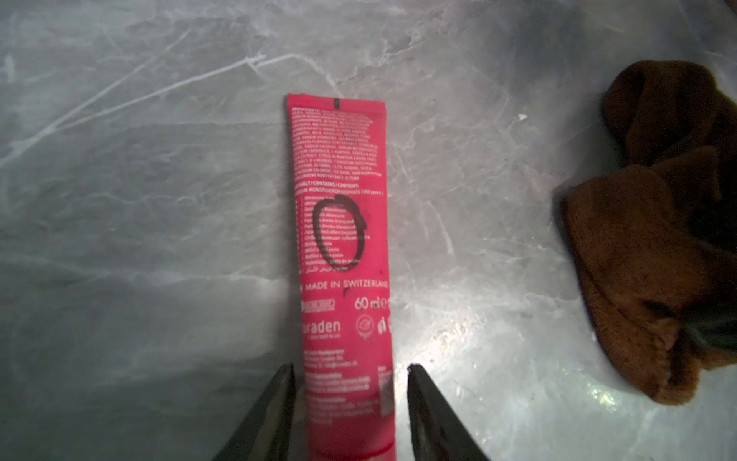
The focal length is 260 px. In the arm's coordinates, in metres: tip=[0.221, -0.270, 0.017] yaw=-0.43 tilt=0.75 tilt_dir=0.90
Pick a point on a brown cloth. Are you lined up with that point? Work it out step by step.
Brown cloth: pixel (651, 272)
Spot straight below the gripper: (358, 376)
Gap right in the image ≈ 0.126 m
Gap up in the image ≈ 0.036 m
Image right, in the arm's axes = (cos(yaw), sin(yaw)) = (cos(-0.43), sin(-0.43)) = (0.909, -0.417)
Image up, in the arm's axes = (-sin(yaw), cos(yaw)) = (0.417, 0.909)
Move = gap right × image right + gap up × image up = 0.126 × (0.909, -0.417) + 0.036 × (0.417, 0.909) = (0.130, -0.020) m
New position = tip + move = (0.221, -0.270) + (0.130, -0.020) = (0.351, -0.290) m
Length of the move = √(0.130² + (-0.020)²) = 0.132 m
Lined up (within 0.02 m)? 0.132 ≥ 0.02, so no
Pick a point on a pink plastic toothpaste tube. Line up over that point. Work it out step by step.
Pink plastic toothpaste tube: pixel (339, 128)
Spot straight below the gripper: (358, 376)
Gap right in the image ≈ -0.010 m
Gap up in the image ≈ 0.090 m
Image right, in the arm's axes = (cos(yaw), sin(yaw)) = (cos(-0.43), sin(-0.43)) = (0.909, -0.417)
Image up, in the arm's axes = (-sin(yaw), cos(yaw)) = (0.417, 0.909)
Move = gap right × image right + gap up × image up = -0.010 × (0.909, -0.417) + 0.090 × (0.417, 0.909) = (0.028, 0.086) m
New position = tip + move = (0.221, -0.270) + (0.028, 0.086) = (0.249, -0.184) m
Length of the move = √(0.028² + 0.086²) = 0.090 m
Already lined up (within 0.02 m)? 0.090 ≥ 0.02, so no
